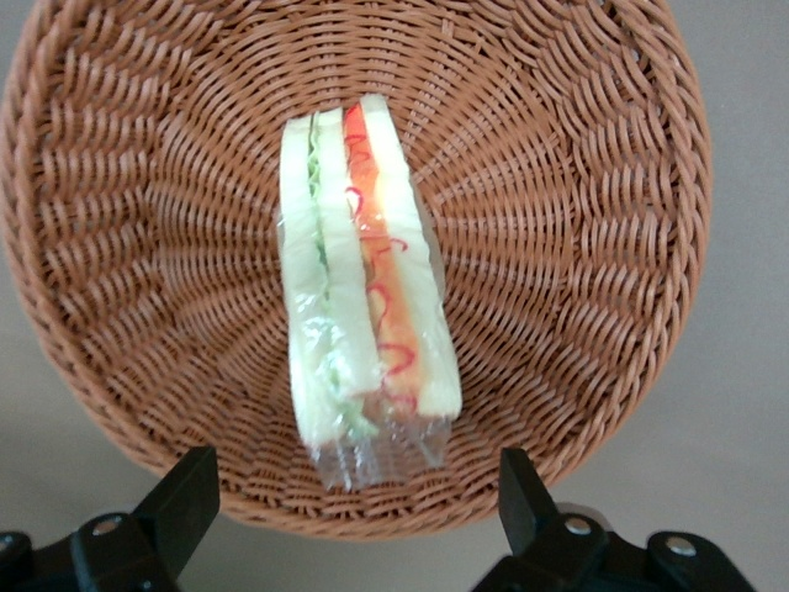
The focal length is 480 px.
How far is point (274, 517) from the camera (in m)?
0.228
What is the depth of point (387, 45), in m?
0.217
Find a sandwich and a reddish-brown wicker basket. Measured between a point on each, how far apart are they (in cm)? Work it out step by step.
Sandwich: pixel (365, 296), depth ≈ 14.8 cm
Reddish-brown wicker basket: pixel (136, 222), depth ≈ 24.0 cm
Gap in the image plane ≈ 12.8 cm
Depth gap = 24.0 - 14.8 = 9.2 cm
Straight-line distance = sqrt(gap in the image plane^2 + depth gap^2) = sqrt(12.8^2 + 9.2^2) = 15.8 cm
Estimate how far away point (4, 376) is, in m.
0.275
